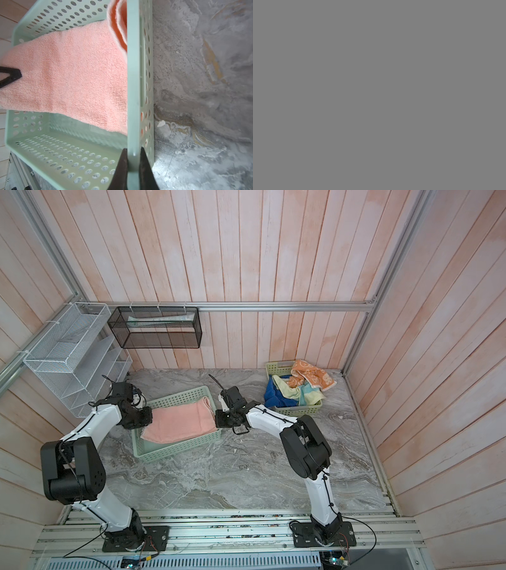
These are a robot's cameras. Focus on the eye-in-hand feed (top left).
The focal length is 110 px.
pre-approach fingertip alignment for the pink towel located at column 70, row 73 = Left by 12.3 cm; up by 2.4 cm
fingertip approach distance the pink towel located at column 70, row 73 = 14.6 cm
